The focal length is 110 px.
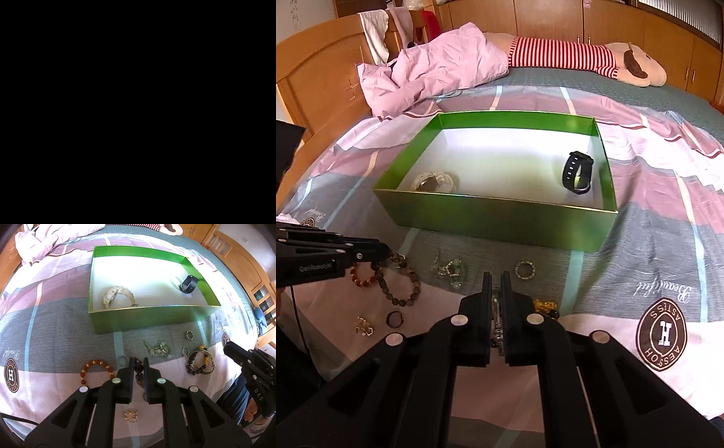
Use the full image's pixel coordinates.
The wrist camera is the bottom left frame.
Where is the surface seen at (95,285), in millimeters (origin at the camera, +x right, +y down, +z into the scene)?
(-100, -114, 215)

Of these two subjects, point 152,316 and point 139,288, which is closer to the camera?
point 152,316

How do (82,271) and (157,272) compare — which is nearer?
(82,271)

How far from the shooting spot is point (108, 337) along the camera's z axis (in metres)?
0.181

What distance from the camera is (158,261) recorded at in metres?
0.262

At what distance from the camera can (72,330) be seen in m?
0.169

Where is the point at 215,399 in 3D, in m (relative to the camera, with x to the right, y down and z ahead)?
(0.196, 0.167, 0.175)

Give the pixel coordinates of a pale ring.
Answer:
[122, 360]

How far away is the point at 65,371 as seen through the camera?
0.461ft

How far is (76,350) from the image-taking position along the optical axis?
0.159 m

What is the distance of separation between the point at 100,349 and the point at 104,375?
0.142ft

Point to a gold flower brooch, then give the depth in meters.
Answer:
(131, 415), 0.133 meters

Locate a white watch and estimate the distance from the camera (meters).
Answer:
(109, 295), 0.165 meters

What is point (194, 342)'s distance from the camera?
8.68 inches

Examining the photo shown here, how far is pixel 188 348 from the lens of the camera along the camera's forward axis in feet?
0.692

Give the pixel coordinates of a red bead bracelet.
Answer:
(97, 370)

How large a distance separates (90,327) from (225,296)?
0.564m

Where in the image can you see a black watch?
(188,284)

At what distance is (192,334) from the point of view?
22.7 cm

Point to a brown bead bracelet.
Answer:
(138, 367)

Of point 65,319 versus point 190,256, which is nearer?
point 65,319

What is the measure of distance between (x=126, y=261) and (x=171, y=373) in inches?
11.68

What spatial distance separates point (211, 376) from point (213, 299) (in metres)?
0.190
